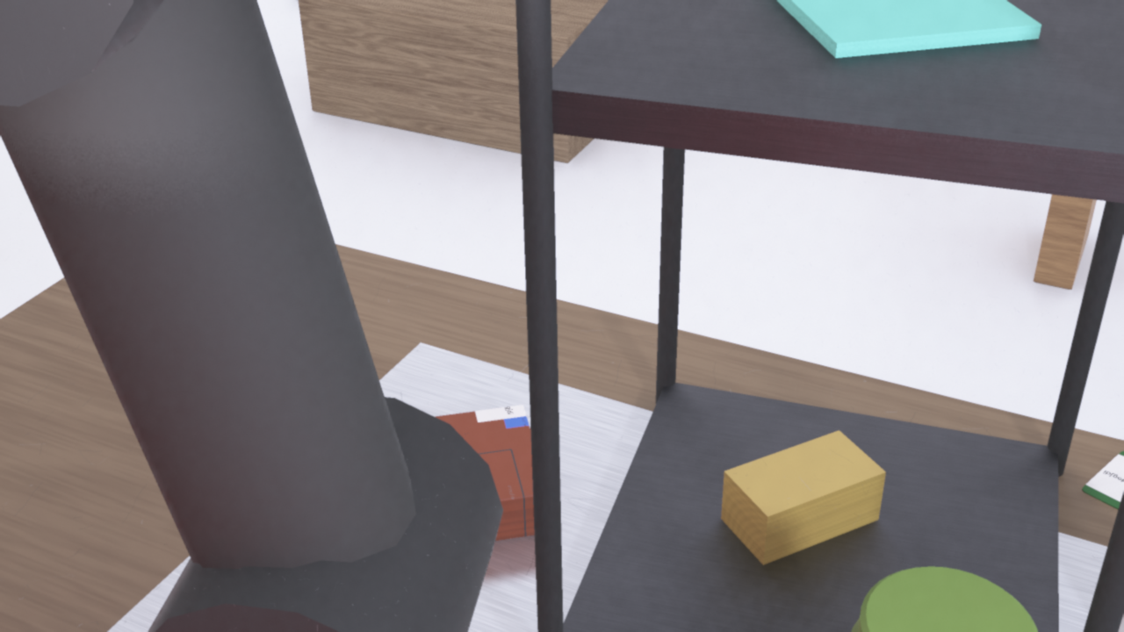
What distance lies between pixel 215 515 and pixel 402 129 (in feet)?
7.882

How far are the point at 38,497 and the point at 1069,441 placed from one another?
0.616m

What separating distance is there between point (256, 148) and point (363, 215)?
210.3 centimetres

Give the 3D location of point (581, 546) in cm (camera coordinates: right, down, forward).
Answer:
(1.1, 13.1, 73.9)

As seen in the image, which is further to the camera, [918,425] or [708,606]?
[918,425]

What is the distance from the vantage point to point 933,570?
1.693 ft

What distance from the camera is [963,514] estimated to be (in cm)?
73.0

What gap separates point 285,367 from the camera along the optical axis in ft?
1.279

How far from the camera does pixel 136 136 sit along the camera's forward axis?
0.344 meters

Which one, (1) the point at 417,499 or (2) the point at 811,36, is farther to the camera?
(2) the point at 811,36

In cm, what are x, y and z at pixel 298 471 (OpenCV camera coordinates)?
(-8.2, 4.9, 40.6)

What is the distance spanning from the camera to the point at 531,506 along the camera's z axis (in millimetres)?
734

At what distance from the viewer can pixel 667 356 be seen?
0.823 m

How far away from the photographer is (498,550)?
2.416 ft

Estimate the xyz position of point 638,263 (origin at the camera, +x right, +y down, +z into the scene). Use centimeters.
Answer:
(13.5, -9.2, 228.0)

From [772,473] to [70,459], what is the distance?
0.433 meters

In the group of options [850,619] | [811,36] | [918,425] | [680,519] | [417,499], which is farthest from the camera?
[918,425]

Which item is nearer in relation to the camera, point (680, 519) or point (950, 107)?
point (950, 107)

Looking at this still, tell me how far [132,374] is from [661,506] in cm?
40.7

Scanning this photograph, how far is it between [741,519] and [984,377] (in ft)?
4.550

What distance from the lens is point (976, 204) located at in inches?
96.19

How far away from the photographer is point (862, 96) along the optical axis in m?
0.474

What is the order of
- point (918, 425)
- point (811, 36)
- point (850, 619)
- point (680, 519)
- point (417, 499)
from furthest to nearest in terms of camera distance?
point (918, 425), point (680, 519), point (850, 619), point (811, 36), point (417, 499)
